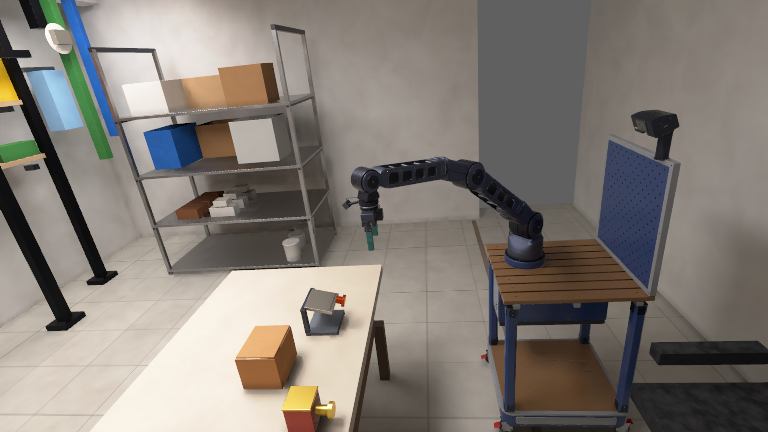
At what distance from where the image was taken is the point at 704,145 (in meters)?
2.412

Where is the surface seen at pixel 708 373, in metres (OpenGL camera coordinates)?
(1.889, -0.917, -2.256)

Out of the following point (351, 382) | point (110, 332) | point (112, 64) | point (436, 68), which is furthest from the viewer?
point (112, 64)

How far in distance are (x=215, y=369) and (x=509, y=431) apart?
1504mm

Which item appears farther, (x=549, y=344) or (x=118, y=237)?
(x=118, y=237)

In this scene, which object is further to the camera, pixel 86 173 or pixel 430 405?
pixel 86 173

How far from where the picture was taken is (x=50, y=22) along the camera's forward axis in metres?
3.601

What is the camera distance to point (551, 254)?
6.698 feet

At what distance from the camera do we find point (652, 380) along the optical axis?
225.0 cm

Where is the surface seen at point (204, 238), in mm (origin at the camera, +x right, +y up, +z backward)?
(-2288, -287, -4939)

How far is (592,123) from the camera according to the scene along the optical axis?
13.230 feet

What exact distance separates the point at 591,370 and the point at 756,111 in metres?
1.614

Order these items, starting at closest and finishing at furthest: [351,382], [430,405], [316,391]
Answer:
[316,391] → [351,382] → [430,405]

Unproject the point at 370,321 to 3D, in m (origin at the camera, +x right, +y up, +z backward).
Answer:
(-0.060, -0.469, -1.721)

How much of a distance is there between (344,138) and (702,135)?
3.176 meters

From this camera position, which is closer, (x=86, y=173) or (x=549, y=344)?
(x=549, y=344)

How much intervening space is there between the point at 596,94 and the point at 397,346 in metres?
3.181

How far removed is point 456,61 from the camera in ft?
13.122

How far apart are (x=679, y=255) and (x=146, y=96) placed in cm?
446.5

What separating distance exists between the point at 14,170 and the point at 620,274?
5015 millimetres

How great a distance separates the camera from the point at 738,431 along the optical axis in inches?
54.65

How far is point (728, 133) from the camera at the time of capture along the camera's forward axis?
2214 millimetres

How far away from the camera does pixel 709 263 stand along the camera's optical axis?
2429mm
